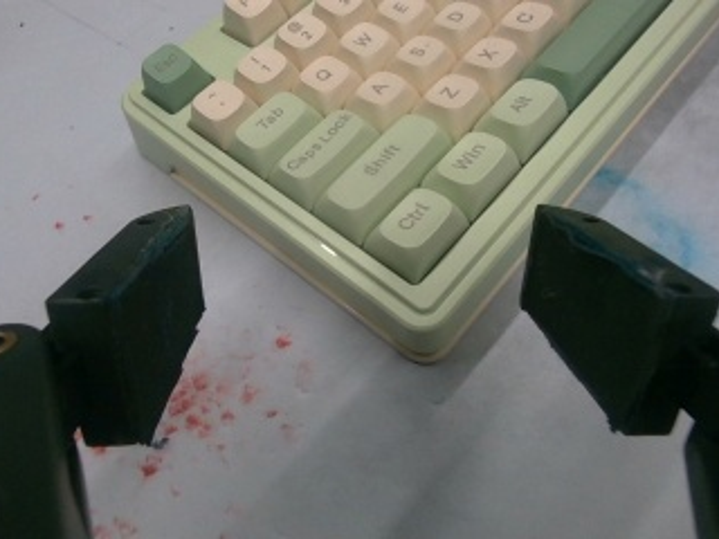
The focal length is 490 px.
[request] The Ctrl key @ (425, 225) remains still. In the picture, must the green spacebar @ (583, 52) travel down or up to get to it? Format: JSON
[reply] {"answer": "down"}
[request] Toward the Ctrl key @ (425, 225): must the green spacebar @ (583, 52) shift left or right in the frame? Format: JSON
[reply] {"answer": "left"}
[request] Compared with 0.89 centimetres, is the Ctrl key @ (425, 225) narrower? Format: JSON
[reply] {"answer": false}
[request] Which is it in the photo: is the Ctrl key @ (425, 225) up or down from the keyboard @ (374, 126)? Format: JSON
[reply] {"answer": "down"}
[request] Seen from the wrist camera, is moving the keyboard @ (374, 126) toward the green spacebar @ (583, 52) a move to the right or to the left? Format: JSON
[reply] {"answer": "right"}
